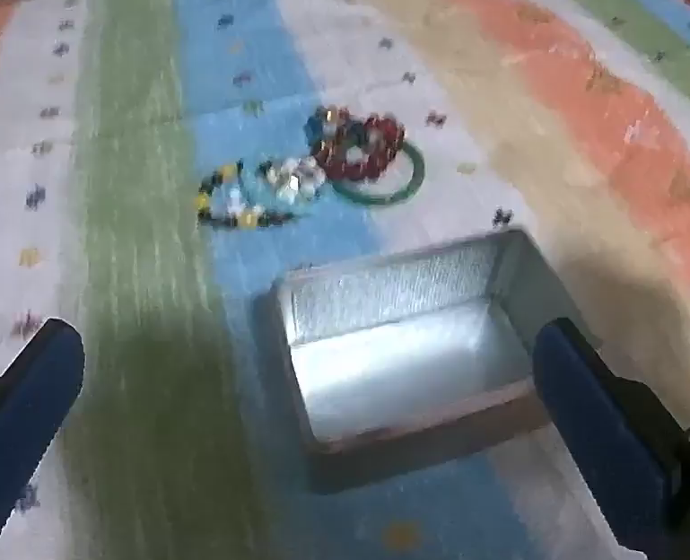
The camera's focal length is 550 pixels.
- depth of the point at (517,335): 31.7 cm
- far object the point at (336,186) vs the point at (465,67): The point at (465,67)
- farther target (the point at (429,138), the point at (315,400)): The point at (429,138)
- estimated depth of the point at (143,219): 37.2 cm
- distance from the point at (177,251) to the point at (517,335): 22.3 cm
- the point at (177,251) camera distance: 35.6 cm
